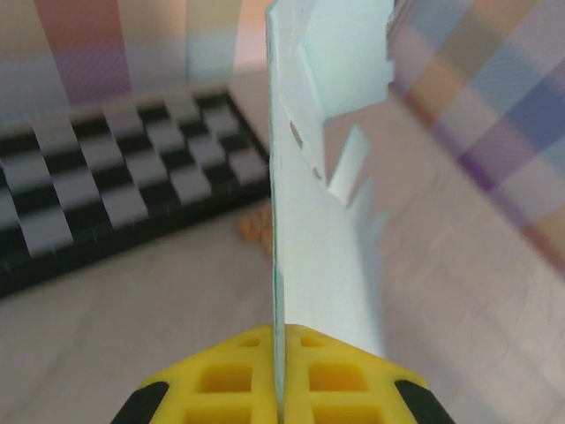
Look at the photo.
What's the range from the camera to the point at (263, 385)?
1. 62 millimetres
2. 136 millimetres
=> 1. 62 millimetres
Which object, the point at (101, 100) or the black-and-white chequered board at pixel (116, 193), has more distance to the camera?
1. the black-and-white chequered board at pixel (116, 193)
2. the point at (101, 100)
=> 2. the point at (101, 100)
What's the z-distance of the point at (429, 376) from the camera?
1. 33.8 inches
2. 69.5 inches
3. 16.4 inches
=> 3. 16.4 inches
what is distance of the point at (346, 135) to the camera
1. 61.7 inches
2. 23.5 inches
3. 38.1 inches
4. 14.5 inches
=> 2. 23.5 inches
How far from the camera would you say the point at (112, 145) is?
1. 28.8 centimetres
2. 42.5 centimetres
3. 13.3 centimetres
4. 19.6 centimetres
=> 2. 42.5 centimetres
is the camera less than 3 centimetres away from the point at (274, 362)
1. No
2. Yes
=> 1. No
